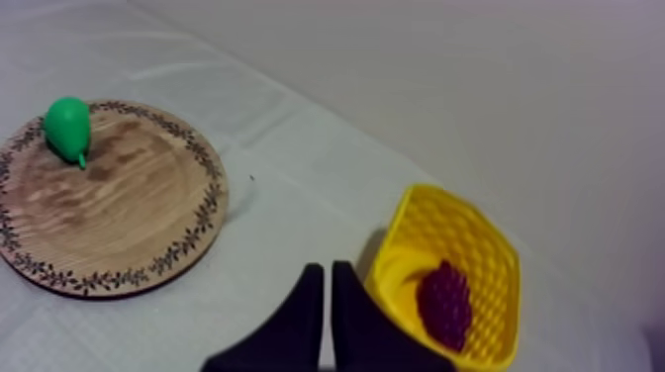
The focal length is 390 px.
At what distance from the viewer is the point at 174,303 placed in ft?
1.096

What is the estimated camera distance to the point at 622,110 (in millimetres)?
503

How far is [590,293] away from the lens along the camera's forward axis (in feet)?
2.091

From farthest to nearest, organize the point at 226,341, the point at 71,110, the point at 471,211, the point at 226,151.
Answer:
1. the point at 226,151
2. the point at 471,211
3. the point at 71,110
4. the point at 226,341

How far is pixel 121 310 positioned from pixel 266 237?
188 millimetres

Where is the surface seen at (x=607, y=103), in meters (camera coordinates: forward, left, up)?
(0.509, -0.430, 0.137)

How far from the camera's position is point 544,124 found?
0.565 meters

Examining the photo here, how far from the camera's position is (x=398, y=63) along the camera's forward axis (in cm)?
61.3

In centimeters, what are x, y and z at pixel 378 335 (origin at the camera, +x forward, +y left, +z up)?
(7.6, -0.7, -3.1)

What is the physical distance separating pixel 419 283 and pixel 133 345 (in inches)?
13.37

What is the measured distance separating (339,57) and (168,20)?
382 mm

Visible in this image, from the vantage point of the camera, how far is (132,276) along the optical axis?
1.049ft

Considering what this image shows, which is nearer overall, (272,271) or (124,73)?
(272,271)

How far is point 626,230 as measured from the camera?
580 mm

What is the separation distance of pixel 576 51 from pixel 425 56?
252 millimetres

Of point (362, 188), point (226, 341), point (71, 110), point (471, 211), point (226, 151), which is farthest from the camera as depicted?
point (362, 188)

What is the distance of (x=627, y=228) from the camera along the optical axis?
57.8cm

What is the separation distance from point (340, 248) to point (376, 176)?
17.2 centimetres

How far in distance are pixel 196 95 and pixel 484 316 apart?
0.522 meters

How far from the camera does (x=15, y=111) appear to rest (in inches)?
15.03

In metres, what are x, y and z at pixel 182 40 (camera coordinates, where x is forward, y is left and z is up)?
(0.660, 0.311, 0.286)

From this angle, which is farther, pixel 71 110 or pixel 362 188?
pixel 362 188

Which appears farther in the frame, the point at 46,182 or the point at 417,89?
the point at 417,89
